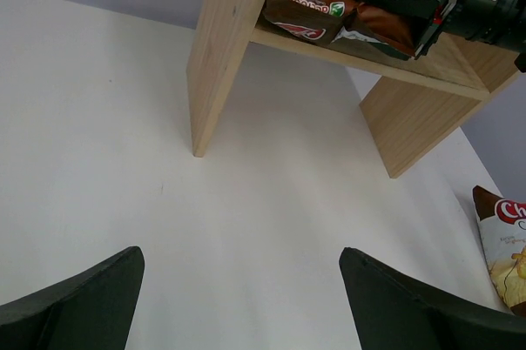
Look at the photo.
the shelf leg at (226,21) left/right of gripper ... Left
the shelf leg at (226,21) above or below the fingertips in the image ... Above
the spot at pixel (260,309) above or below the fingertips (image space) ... Below
